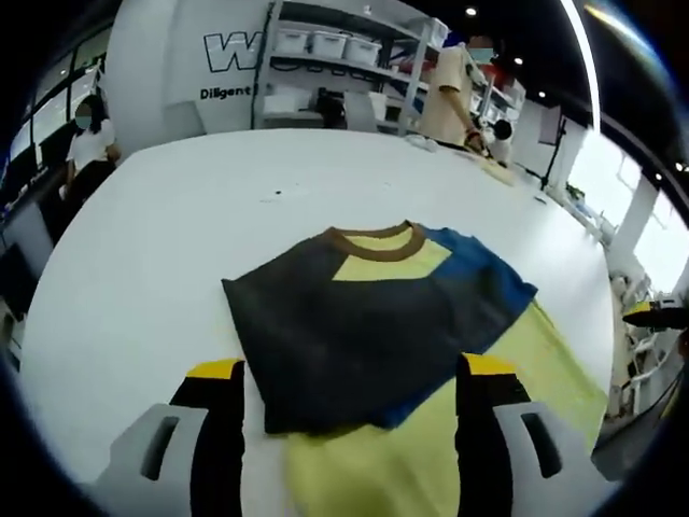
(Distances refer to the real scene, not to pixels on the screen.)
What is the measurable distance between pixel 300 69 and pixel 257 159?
2.229 m

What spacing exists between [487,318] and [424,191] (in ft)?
1.091

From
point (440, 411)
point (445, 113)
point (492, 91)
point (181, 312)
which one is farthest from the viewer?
point (492, 91)

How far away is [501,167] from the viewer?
4.167 feet

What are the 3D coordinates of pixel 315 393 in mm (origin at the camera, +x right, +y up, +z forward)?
(-22, -88, 129)

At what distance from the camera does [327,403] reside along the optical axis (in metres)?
0.126

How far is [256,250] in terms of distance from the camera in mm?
233

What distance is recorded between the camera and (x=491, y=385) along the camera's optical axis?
6.9 cm

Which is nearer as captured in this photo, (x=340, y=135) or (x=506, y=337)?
(x=506, y=337)

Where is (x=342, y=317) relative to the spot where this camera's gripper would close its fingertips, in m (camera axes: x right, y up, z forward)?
(-0.003, 0.003, 0.059)

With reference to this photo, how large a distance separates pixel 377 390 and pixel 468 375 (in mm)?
77

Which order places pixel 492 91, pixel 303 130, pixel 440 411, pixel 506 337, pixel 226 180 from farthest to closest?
pixel 492 91, pixel 303 130, pixel 226 180, pixel 506 337, pixel 440 411

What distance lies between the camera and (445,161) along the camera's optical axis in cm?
81.0

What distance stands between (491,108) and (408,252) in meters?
3.919

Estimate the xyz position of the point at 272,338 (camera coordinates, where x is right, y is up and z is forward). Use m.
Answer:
(-0.057, -0.059, 0.154)

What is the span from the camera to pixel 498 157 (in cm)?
155.9

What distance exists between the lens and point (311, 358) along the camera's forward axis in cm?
14.9

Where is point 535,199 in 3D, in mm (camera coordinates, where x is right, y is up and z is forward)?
(932, 296, 840)

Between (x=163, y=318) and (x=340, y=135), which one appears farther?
(x=340, y=135)

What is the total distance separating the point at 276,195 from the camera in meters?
0.333

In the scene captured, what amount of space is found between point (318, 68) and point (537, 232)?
2.559 m

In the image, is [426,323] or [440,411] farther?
[426,323]

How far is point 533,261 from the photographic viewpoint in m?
0.339

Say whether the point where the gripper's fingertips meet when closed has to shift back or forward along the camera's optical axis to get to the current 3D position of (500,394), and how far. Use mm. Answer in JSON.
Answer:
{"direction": "back", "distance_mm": 63}

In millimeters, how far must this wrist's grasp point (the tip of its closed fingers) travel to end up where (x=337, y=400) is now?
42

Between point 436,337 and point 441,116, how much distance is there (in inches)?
53.06

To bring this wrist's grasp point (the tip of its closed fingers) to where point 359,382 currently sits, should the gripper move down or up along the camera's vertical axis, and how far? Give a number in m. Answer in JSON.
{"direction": "down", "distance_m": 0.035}
